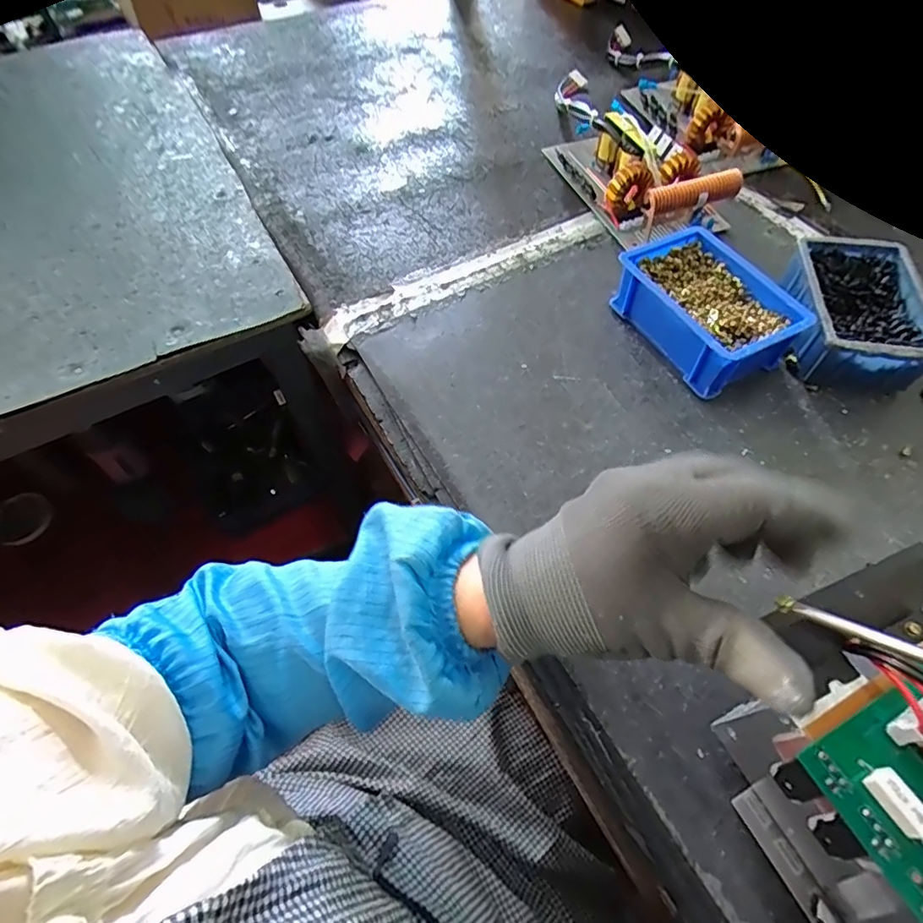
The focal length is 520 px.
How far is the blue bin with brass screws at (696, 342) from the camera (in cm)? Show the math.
Edges: (636, 246), (769, 369)
Actual span ≈ 16.1 cm
Span in the image = sqrt((769 - 636)^2 + (369 - 246)^2) = 181 px
Distance = focal length * actual span / span in the image = 520 * 16.1 / 181 = 46.3 cm
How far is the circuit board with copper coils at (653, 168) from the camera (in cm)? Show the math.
Edges: (556, 87), (735, 196)
Actual span ≈ 24.0 cm
Span in the image = sqrt((735 - 556)^2 + (196 - 87)^2) = 210 px
Distance = focal length * actual span / span in the image = 520 * 24.0 / 210 = 59.4 cm
